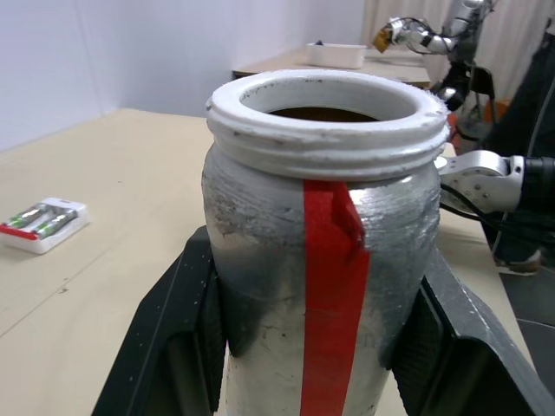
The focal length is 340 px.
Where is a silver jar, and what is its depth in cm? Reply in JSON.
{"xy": [264, 156], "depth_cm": 5.4}
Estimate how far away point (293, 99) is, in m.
0.07
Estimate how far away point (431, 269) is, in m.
0.07
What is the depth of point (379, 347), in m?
0.07
